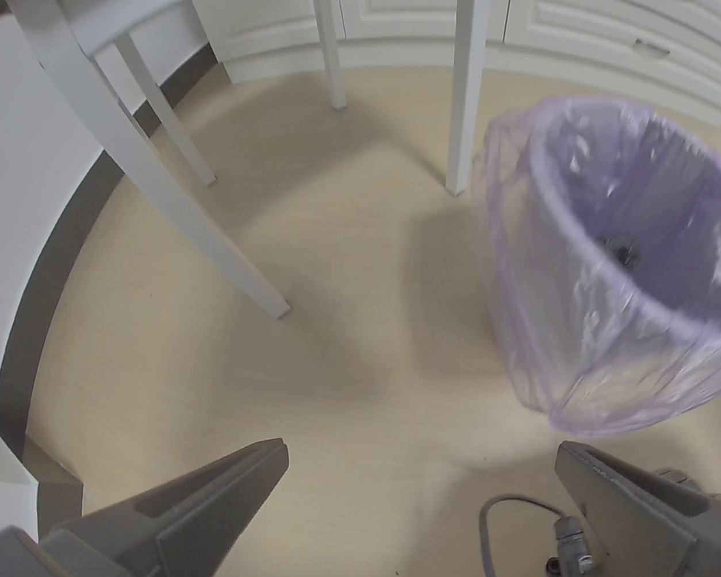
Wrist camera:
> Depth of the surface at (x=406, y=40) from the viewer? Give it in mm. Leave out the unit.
636
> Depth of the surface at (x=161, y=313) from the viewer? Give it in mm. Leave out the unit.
468
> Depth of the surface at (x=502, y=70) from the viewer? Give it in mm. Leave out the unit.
641
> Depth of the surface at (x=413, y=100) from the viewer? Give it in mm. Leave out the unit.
610
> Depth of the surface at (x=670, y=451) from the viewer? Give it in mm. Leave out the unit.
220
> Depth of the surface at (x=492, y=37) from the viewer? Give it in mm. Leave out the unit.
567
